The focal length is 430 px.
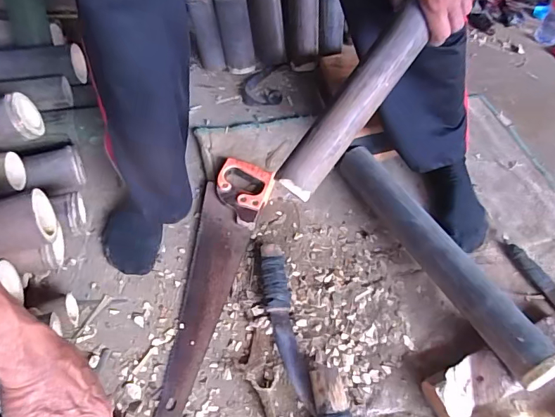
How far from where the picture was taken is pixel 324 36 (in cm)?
107.0

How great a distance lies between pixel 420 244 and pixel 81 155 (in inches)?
26.97

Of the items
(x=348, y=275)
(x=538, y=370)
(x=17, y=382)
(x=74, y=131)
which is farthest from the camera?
(x=74, y=131)

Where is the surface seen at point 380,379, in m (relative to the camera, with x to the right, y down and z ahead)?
(0.166, 0.273, 0.666)

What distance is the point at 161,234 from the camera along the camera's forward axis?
82.6 cm

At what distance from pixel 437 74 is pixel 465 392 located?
51.1 centimetres

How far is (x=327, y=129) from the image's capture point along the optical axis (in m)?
0.560

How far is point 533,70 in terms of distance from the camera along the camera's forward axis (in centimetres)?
120.9

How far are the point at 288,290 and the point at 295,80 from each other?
0.582 m

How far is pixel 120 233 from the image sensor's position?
2.602 feet

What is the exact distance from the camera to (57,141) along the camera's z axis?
0.865 m

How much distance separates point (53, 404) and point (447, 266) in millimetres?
582

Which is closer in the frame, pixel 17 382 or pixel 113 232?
pixel 17 382

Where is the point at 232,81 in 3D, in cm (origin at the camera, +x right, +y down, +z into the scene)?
(-11.0, -31.6, 107.5)

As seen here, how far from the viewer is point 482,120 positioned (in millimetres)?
1048

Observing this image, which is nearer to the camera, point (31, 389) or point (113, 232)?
point (31, 389)

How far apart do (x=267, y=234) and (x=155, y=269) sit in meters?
0.218

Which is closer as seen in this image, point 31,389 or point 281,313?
point 31,389

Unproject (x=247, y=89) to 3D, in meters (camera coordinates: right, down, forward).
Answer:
(-0.071, -0.293, 1.064)

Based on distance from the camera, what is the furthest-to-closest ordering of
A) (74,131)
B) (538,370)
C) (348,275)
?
(74,131) > (348,275) > (538,370)

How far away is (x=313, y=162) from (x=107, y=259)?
0.451 metres

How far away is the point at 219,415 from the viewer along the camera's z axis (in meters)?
0.643

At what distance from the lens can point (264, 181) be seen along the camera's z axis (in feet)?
2.869
